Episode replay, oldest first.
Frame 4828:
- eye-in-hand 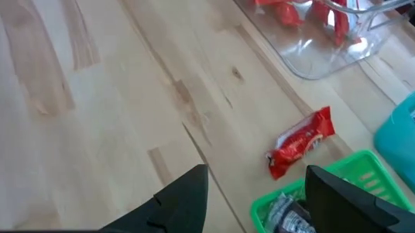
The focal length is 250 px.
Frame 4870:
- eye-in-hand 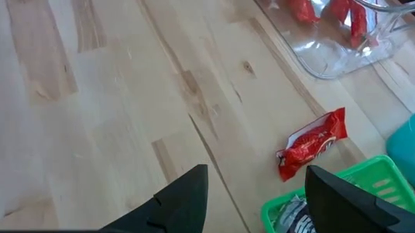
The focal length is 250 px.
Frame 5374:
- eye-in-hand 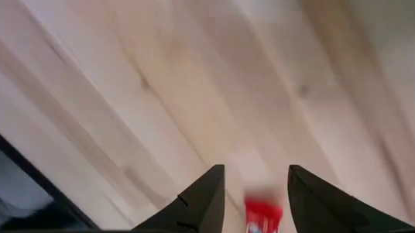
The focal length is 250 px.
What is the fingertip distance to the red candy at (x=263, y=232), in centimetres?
13 cm

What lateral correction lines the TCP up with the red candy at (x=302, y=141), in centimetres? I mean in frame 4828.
right by 5 cm

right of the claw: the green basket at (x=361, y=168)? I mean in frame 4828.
yes

